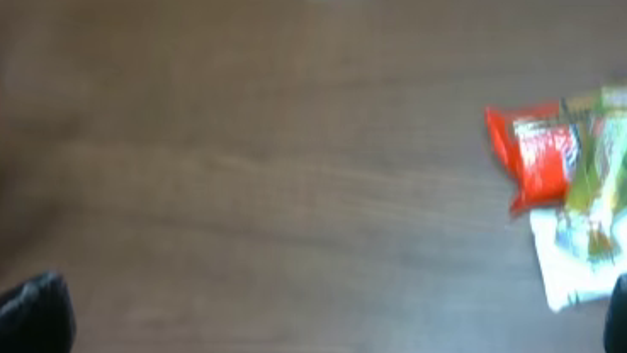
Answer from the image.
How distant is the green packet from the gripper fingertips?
366 millimeters
